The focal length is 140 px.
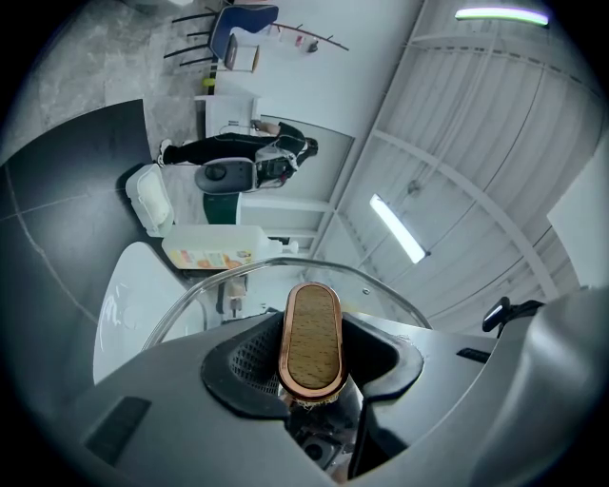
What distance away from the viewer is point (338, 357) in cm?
7.5

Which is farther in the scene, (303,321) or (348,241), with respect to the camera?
(348,241)

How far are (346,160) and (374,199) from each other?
1.265 meters

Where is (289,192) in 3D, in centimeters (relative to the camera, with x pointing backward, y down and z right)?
(-312.8, -110.4, -43.6)

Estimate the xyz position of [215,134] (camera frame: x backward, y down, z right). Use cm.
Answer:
(-143.9, -140.9, -122.9)

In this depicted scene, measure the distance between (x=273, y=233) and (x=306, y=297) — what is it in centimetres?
373.9

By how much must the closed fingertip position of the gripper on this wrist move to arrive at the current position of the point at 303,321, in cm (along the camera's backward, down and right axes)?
(1.6, 0.3, -1.2)

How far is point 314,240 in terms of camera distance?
431.5cm

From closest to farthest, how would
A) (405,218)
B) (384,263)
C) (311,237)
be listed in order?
(405,218), (384,263), (311,237)

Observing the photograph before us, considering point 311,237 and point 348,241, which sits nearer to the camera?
point 348,241

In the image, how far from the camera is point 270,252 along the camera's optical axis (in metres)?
0.336

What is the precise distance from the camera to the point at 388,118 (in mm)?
1905

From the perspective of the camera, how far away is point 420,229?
65.68 inches

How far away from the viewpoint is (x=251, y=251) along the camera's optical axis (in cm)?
29.2

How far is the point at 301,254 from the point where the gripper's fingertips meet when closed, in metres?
4.579

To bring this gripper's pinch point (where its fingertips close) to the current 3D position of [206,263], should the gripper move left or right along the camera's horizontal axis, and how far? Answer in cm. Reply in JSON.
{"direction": "left", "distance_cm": 23.8}

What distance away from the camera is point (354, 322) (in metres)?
0.089

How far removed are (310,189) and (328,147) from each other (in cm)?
99.5

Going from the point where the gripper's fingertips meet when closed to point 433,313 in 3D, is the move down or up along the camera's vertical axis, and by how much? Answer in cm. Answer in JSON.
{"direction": "down", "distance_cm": 87.3}

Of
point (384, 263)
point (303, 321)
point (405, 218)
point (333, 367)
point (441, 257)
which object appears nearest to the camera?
point (333, 367)

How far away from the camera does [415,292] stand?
1702 millimetres

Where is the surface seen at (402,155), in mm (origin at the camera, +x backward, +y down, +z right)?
(-1842, -1358, 1459)

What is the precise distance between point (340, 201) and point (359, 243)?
3.632 ft

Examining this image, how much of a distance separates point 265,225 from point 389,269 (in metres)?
2.972

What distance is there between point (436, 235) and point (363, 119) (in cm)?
233.8

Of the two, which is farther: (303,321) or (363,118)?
(363,118)

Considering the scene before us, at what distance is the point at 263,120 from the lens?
1.875 meters
